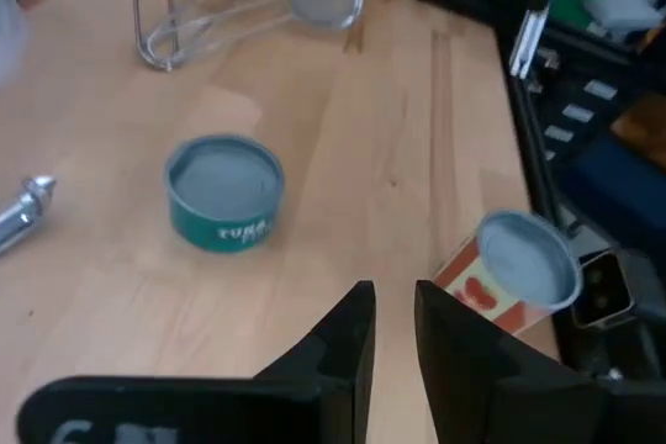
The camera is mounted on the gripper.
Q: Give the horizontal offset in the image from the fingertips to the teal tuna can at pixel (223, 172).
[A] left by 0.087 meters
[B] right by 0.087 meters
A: A
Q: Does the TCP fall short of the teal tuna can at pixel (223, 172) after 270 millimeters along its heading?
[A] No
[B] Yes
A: A
